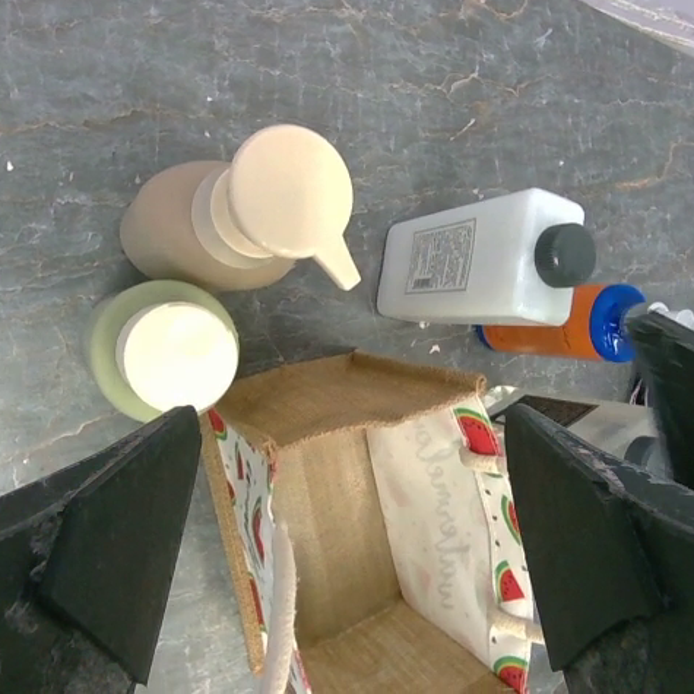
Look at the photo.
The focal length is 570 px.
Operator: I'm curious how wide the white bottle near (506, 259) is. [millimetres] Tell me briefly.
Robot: Somewhere near 74 millimetres.
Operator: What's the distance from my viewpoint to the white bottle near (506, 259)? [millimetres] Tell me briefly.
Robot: Roughly 324 millimetres from the viewpoint.
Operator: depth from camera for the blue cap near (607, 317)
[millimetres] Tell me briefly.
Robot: Approximately 390 millimetres.
